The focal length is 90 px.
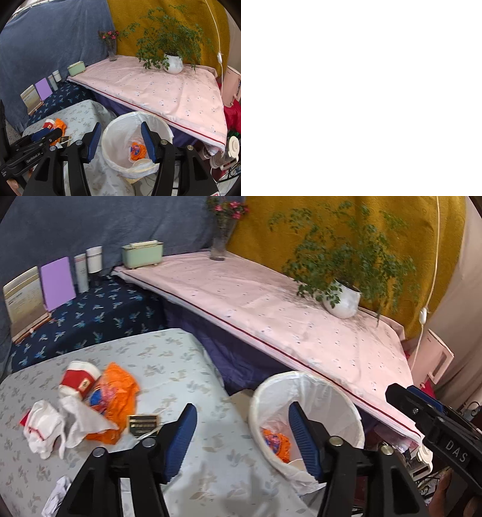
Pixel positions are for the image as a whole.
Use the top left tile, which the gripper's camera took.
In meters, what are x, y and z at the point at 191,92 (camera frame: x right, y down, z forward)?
(0.377, -0.050, 0.393)

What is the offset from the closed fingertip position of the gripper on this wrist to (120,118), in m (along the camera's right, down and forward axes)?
(-0.003, 0.034, 0.253)

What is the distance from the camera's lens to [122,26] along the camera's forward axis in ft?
2.566

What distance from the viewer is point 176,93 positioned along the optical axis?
0.410 metres

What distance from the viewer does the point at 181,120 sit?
0.927 feet

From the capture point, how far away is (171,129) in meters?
0.321

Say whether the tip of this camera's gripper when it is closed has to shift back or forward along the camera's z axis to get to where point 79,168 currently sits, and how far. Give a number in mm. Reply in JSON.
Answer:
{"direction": "back", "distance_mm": 79}

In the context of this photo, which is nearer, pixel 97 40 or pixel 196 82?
pixel 196 82

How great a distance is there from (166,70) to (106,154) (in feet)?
2.081

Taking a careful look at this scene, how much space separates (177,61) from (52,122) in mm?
843

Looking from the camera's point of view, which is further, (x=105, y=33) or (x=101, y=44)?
(x=101, y=44)

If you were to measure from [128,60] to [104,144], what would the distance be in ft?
3.028

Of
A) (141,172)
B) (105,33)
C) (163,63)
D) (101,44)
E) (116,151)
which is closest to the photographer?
(141,172)

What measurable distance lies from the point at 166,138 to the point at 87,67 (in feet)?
3.628

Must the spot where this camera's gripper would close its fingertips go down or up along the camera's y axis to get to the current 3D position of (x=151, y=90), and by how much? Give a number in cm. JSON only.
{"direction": "up", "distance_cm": 9.5}

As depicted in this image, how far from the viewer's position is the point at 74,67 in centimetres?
84.0

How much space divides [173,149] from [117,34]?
46.24 inches

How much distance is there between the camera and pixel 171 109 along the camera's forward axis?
33.3cm

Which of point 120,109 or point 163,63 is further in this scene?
point 120,109

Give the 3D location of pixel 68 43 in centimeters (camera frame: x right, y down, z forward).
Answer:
(-60.4, -65.1, 78.7)

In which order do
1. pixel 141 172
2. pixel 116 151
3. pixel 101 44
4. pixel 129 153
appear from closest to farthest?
pixel 141 172 → pixel 116 151 → pixel 129 153 → pixel 101 44

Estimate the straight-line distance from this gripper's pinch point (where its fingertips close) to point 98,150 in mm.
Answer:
221

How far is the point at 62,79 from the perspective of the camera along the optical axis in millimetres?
942

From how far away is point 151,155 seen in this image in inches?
2.82

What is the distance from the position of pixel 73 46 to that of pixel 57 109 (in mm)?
738

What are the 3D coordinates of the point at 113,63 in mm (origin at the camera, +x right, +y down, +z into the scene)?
(-86, -418, 973)

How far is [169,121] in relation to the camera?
30.9 cm
